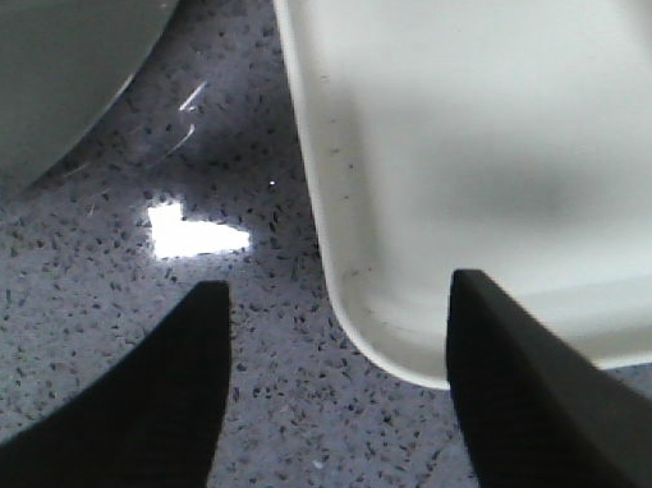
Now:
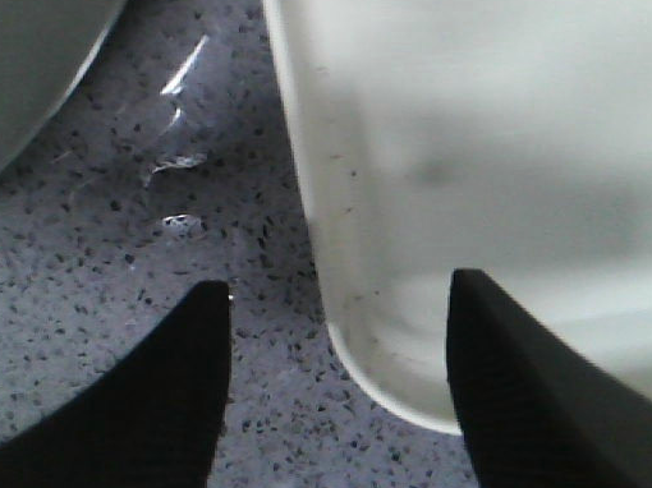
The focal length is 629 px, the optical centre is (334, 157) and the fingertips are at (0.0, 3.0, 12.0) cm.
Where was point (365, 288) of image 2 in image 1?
[360, 265]
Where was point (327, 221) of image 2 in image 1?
[329, 207]
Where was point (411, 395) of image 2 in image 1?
[401, 357]
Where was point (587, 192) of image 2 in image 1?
[546, 181]
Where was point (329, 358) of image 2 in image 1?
[329, 329]
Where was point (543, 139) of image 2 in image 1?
[510, 136]
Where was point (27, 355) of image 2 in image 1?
[66, 328]
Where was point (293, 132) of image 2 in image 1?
[300, 130]
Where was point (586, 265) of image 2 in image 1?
[547, 243]
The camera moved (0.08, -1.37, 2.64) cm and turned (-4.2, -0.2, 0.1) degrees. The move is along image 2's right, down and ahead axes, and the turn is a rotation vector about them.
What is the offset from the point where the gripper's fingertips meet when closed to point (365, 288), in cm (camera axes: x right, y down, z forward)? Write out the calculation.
Match in image 1: (360, 265)
Lens distortion: small
Without the rotation = (360, 265) rotated by (4.2, 0.2, -0.1) degrees = (362, 218)
Disparity in y = 218 - 288 = -70 px
Pixels from centre = 218 - 157 = 61 px
Depth = (focal length × move down - pixels from centre × move ahead) / disparity = (629 × (-1.37) - 61 × 2.64) / (-70) = (-861.73 - 161.04) / (-70) = -1022.77 / (-70) = 14.6 cm
Right of the camera = (x - centre x) × depth / focal length = (365 - 334) × 14.6 / 629 = 0.7 cm
Down from the camera = (y - centre y) × depth / focal length = (288 - 157) × 14.6 / 629 = 3.0 cm
Offset = (right, down, depth) - fingertips = (0.7, 3.0, 14.6) - (0.0, 3.0, 12.0) = (0.7, 0.0, 2.6) cm
Between the fingers? no
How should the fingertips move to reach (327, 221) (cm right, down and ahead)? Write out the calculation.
Match in image 1: (329, 207)
Lens distortion: small
Without the rotation = (329, 207) rotated by (4.2, 0.2, -0.1) degrees = (331, 161)
Disparity in y = 161 - 221 = -60 px
Pixels from centre = 161 - 157 = 4 px
Depth = (focal length × move down - pixels from centre × move ahead) / disparity = (629 × (-1.37) - 4 × 2.64) / (-60) = (-861.73 - 10.56) / (-60) = -872.29 / (-60) = 14.5 cm
Right of the camera = (x - centre x) × depth / focal length = (327 - 334) × 14.5 / 629 = -0.2 cm
Down from the camera = (y - centre y) × depth / focal length = (221 - 157) × 14.5 / 629 = 1.5 cm
Offset = (right, down, depth) - fingertips = (-0.2, 1.5, 14.5) - (0.0, 3.0, 12.0) = (-0.2, -1.5, 2.5) cm
Between the fingers? no
